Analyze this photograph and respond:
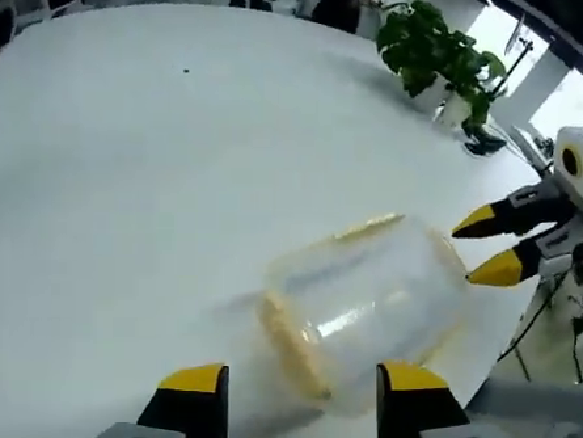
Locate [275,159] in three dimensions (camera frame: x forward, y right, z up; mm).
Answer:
(327, -19, 71)

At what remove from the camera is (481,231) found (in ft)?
0.718

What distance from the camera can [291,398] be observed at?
0.579ft

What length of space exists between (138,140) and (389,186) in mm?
334

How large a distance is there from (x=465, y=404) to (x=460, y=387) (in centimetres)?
2.3

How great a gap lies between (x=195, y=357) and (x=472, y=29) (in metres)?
5.534

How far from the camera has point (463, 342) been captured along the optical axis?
0.843ft

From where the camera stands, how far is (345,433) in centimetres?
16.8

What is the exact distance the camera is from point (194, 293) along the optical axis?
0.203m

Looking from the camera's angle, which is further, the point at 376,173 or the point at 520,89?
the point at 520,89

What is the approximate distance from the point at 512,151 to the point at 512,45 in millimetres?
980

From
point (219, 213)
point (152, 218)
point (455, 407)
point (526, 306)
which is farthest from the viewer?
point (526, 306)

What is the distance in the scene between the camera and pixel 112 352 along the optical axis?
0.152m

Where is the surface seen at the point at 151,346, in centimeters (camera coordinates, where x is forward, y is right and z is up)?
(16.6, -10.3, -8.9)

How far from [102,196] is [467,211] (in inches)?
21.29

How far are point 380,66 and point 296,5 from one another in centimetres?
198.3

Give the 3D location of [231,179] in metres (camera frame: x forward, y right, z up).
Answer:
(0.285, -0.063, 0.042)

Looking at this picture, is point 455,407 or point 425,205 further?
point 425,205

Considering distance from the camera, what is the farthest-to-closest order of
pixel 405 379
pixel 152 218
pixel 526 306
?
pixel 526 306, pixel 152 218, pixel 405 379

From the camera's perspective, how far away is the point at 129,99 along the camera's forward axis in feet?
1.021

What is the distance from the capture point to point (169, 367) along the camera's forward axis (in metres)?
0.162

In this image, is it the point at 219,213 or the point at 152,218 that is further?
the point at 219,213

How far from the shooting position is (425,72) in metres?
0.563
